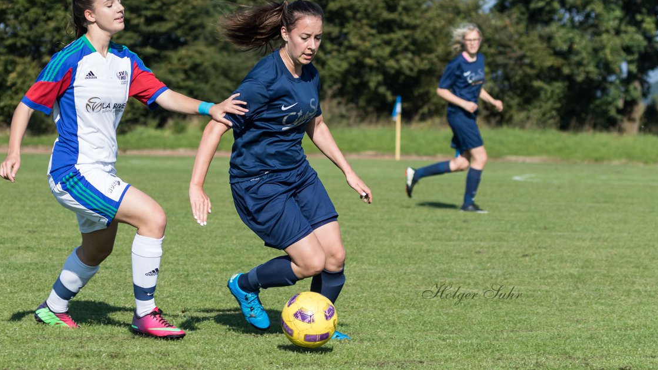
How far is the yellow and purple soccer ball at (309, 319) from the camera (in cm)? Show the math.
Edge pixels: (309, 291), (309, 348)
True size: about 30.1 cm
Size in pixels = 348 - 291 = 57 px
Focal length: about 1800 px
Distance = focal length * true size / size in pixels = 1800 * 30.1 / 57 = 950.5 cm
